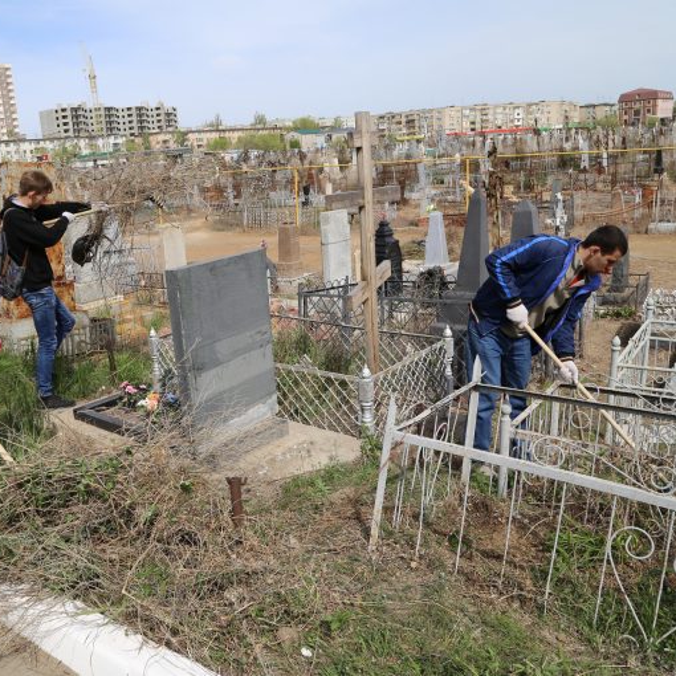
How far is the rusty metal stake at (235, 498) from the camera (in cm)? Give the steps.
Endpoints: (234, 476), (241, 526)
Physical span ≈ 21.4 cm
Span in pixels = √((241 − 234)² + (526 − 476)²) = 50 px
Focal length ≈ 720 px
Distance = focal length × physical span ÷ span in pixels = 720 × 21.4 ÷ 50 = 308.2 cm
